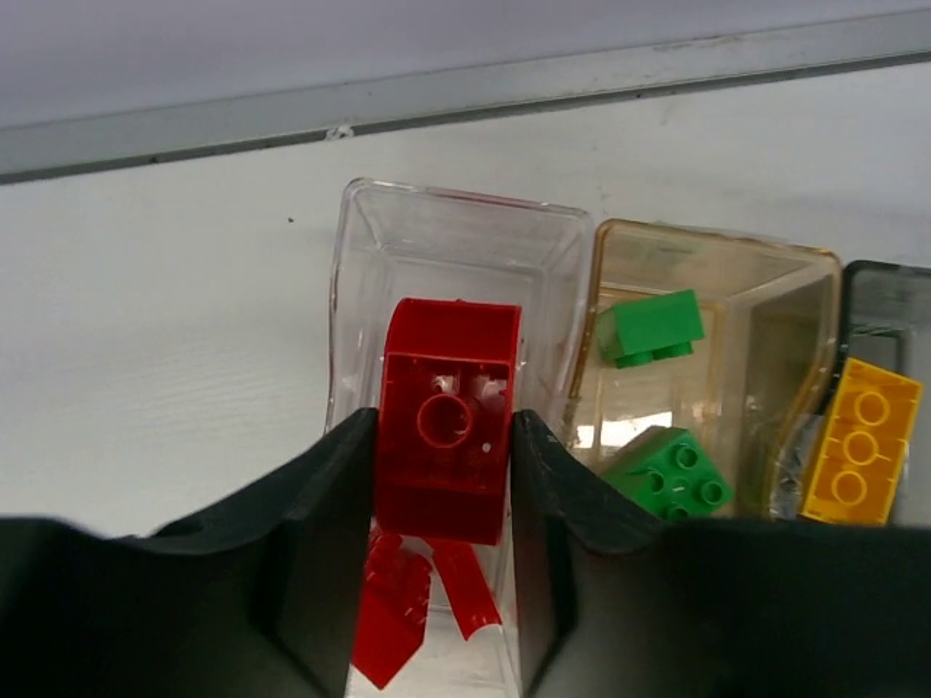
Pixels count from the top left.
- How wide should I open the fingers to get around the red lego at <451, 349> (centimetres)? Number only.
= 3.1
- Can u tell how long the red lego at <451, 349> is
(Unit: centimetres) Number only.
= 5.8
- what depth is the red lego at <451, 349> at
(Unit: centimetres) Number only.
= 13.6
